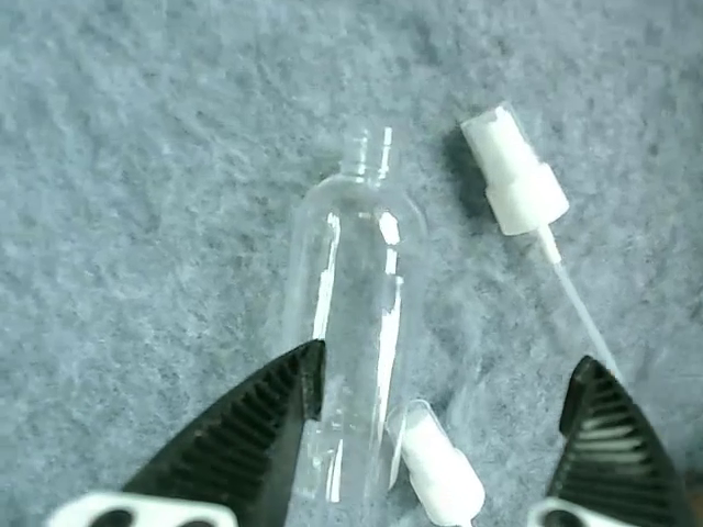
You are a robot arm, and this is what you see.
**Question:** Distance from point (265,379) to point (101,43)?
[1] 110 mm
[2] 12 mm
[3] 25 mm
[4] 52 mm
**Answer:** 1

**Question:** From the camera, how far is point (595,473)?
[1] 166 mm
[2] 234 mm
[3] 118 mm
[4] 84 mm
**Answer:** 4

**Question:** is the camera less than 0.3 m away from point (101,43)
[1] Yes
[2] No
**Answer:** 1

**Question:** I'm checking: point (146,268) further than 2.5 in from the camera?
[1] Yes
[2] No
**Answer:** 1

